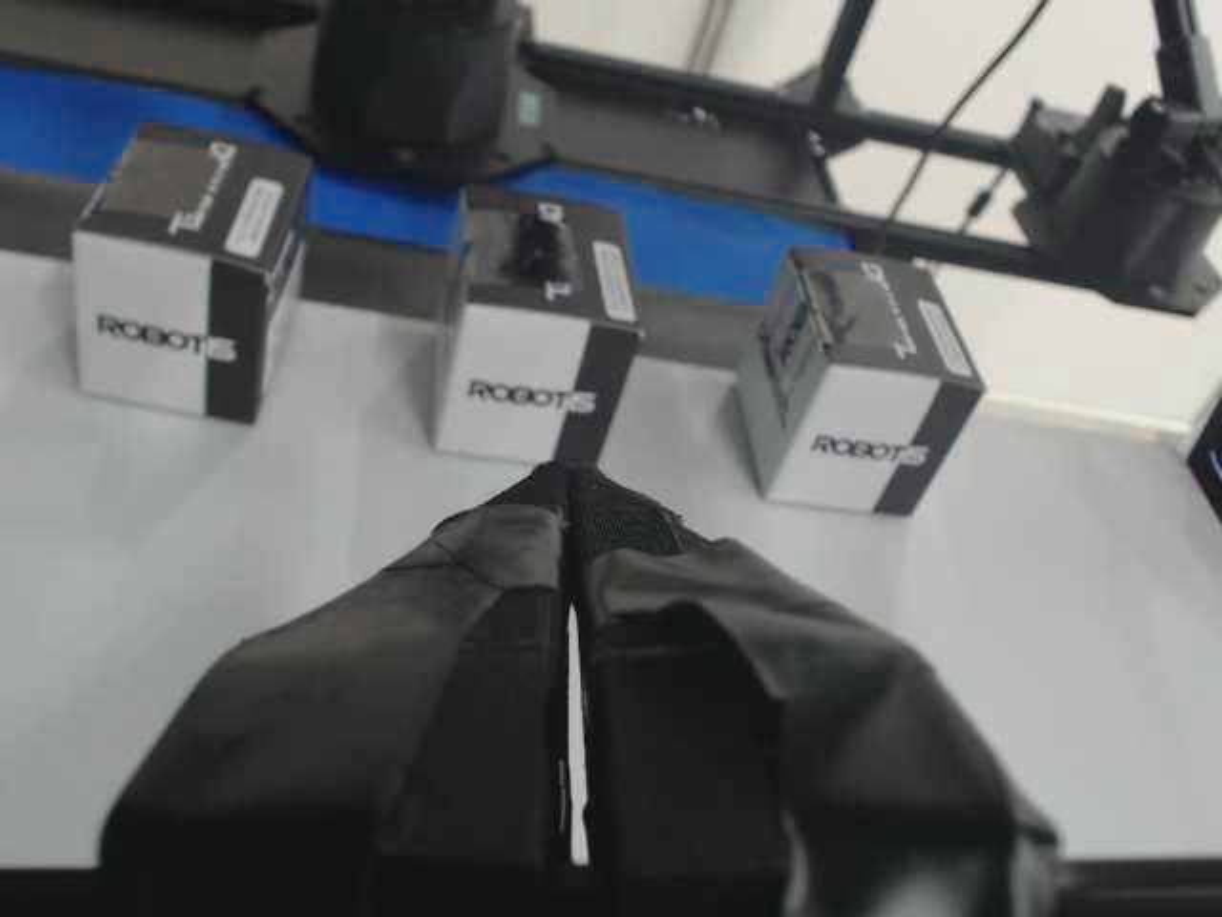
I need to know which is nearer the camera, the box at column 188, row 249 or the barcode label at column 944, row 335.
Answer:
The box
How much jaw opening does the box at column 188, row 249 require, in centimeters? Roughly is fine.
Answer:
About 6 cm
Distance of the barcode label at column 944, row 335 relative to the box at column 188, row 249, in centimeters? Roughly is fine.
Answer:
About 21 cm
